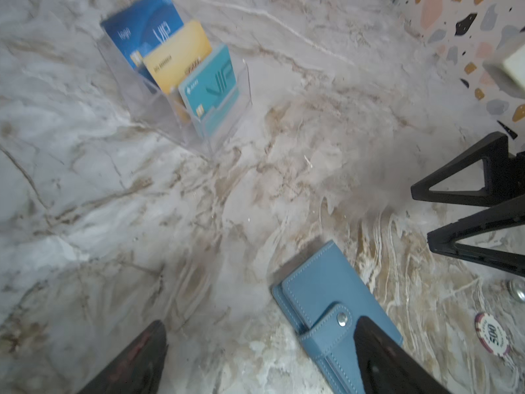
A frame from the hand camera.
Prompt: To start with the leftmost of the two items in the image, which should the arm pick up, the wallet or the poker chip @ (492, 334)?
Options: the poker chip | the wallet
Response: the wallet

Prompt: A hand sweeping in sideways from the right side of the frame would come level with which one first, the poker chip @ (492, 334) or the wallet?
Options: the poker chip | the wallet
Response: the poker chip

